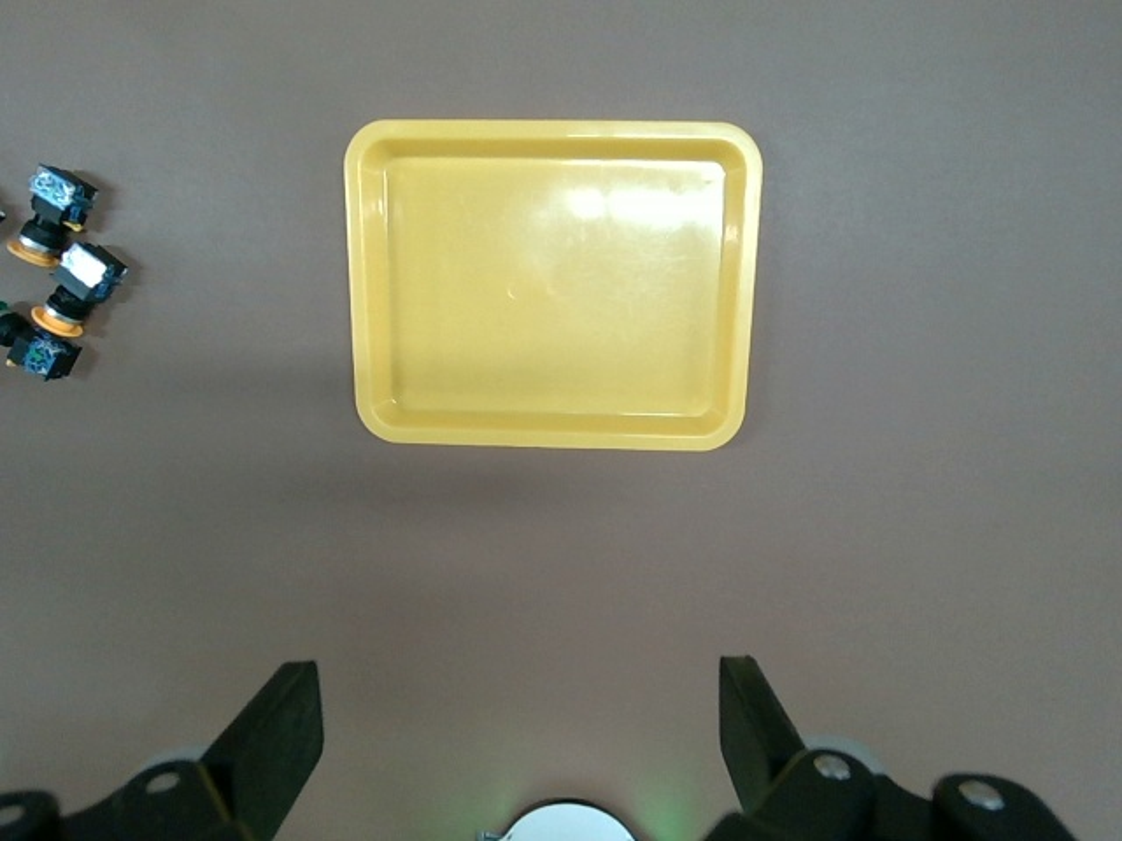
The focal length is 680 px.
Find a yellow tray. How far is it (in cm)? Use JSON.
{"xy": [554, 272], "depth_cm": 57.9}
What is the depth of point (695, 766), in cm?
67.2
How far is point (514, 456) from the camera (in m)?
0.614
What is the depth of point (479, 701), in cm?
66.9
